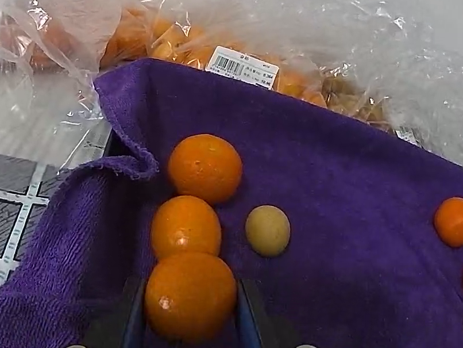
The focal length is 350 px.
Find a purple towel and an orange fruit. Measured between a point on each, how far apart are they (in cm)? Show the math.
Purple towel: pixel (366, 282), depth ≈ 18.6 cm
Orange fruit: pixel (190, 292), depth ≈ 10.4 cm
Difference in the image plane ≈ 10.6 cm
Depth difference = 18.6 − 10.4 = 8.2 cm
Distance = √(difference in the image plane² + depth difference²) = √(10.6² + 8.2²) = 13.4 cm
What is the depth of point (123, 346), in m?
0.080
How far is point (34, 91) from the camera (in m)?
0.192
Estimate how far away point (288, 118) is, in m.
0.248
